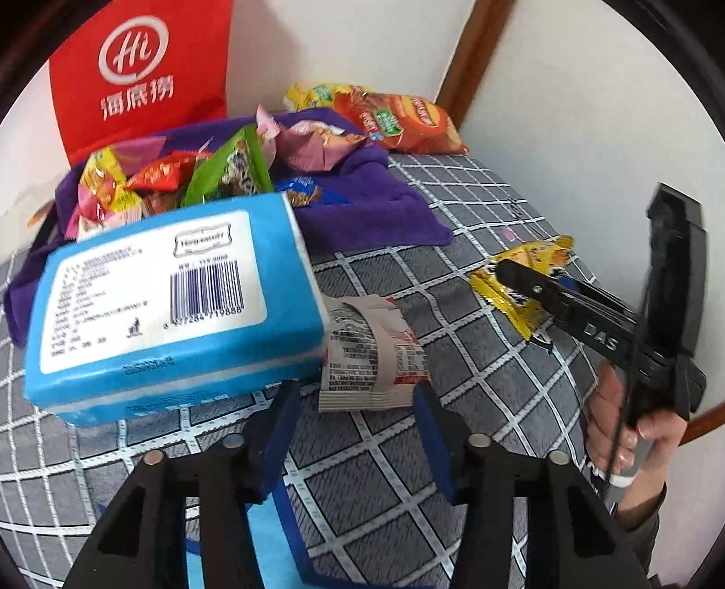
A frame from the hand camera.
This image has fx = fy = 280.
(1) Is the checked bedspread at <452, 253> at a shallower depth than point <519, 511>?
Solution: No
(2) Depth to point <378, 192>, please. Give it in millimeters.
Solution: Roughly 216 mm
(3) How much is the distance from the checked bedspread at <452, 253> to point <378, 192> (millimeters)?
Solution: Roughly 81 mm
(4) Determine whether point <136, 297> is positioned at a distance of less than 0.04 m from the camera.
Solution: No
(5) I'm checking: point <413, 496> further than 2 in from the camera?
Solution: Yes
